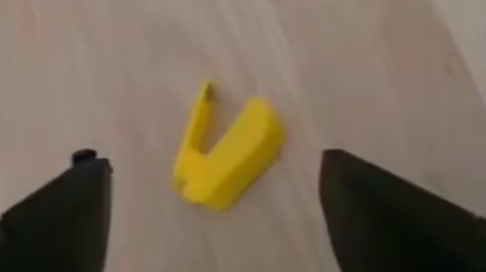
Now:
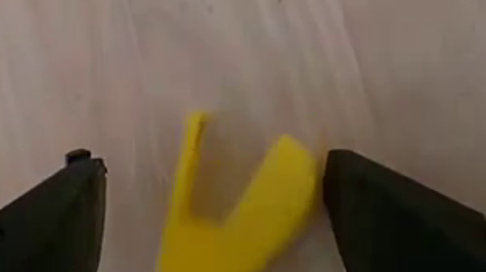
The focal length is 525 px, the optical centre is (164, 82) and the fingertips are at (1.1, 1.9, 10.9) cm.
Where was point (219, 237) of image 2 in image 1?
[212, 159]
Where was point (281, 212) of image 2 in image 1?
[248, 142]
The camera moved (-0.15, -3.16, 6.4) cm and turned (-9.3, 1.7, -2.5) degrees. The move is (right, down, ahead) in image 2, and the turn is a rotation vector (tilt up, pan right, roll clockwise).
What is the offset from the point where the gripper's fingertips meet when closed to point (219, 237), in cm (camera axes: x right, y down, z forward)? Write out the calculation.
Match in image 1: (212, 159)
Lens distortion: small
Without the rotation = (212, 159) rotated by (9.3, -1.7, 2.5) degrees = (194, 75)
Disparity in y = 75 − 237 = -162 px
Pixels from centre = 75 − 82 = -7 px
Depth = (focal length × move down − pixels from centre × move ahead) / disparity = (525 × (-3.16) − (-7) × 6.4) / (-162) = (-1659 − (-44.8)) / (-162) = -1614.2 / (-162) = 10.0 cm
Right of the camera = (x − centre x) × depth / focal length = (219 − 164) × 10.0 / 525 = 1.0 cm
Down from the camera = (y − centre y) × depth / focal length = (237 − 82) × 10.0 / 525 = 3.0 cm
From the fingertips = (right, down, depth) − fingertips = (1.0, 3.0, 10.0) − (1.1, 1.9, 10.9) = (-0.1, 1.1, -0.9) cm
Between the fingers? yes
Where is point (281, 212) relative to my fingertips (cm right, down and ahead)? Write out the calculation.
Match in image 1: (248, 142)
Lens distortion: small
Without the rotation = (248, 142) rotated by (9.3, -1.7, 2.5) degrees = (231, 60)
Disparity in y = 60 − 212 = -152 px
Pixels from centre = 60 − 82 = -22 px
Depth = (focal length × move down − pixels from centre × move ahead) / disparity = (525 × (-3.16) − (-22) × 6.4) / (-152) = (-1659 − (-140.8)) / (-152) = -1518.2 / (-152) = 10.0 cm
Right of the camera = (x − centre x) × depth / focal length = (281 − 164) × 10.0 / 525 = 2.2 cm
Down from the camera = (y − centre y) × depth / focal length = (212 − 82) × 10.0 / 525 = 2.5 cm
From the fingertips = (right, down, depth) − fingertips = (2.2, 2.5, 10.0) − (1.1, 1.9, 10.9) = (1.1, 0.6, -0.9) cm
Between the fingers? yes
